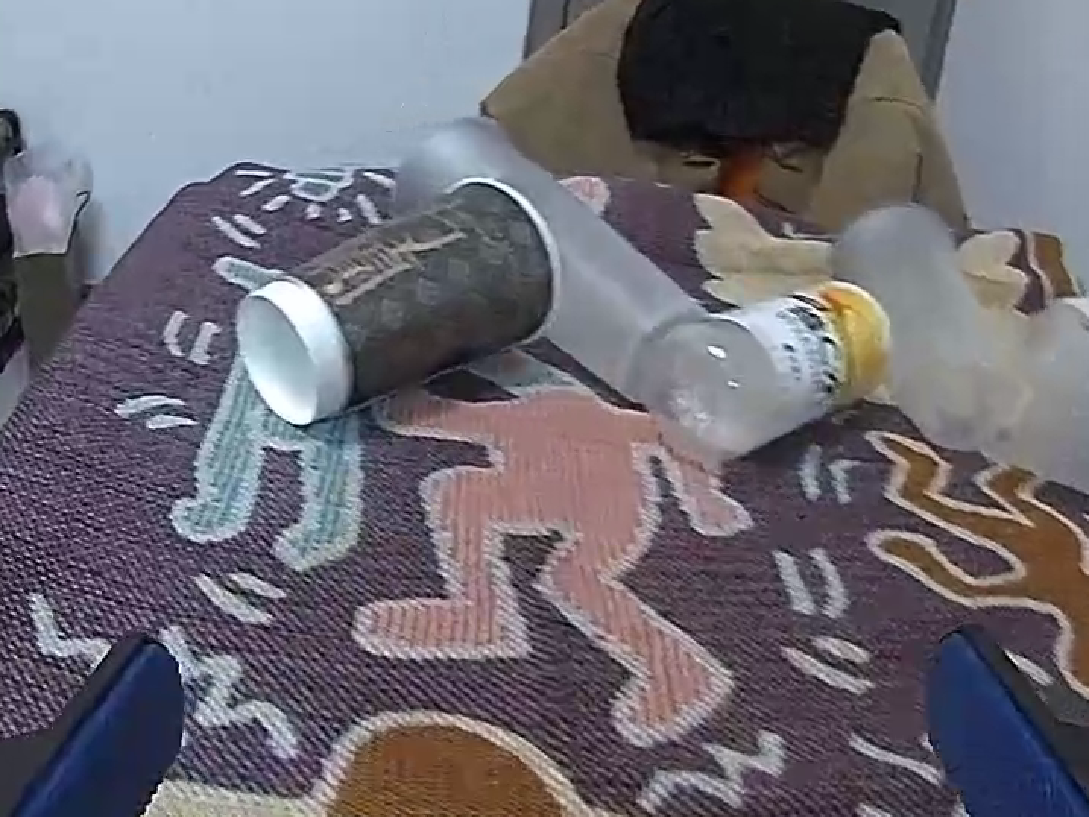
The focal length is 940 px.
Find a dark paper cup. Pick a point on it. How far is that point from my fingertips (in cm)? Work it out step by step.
Where the fingertips would meet: at (548, 620), depth ≈ 13.1 cm
Dark paper cup: at (453, 284), depth ≈ 41.0 cm
Forward = object depth - fingertip depth = 41.0 - 13.1 = 27.9 cm
Right of the fingertips ≈ -4.2 cm
Down from the fingertips ≈ -7.6 cm
Total distance = sqrt(forward^2 + right^2 + down^2) = sqrt(27.9^2 + (-4.2)^2 + (-7.6)^2) = 29.2 cm
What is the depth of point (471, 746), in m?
0.262
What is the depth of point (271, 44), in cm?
169.1
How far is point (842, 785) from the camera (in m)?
0.263
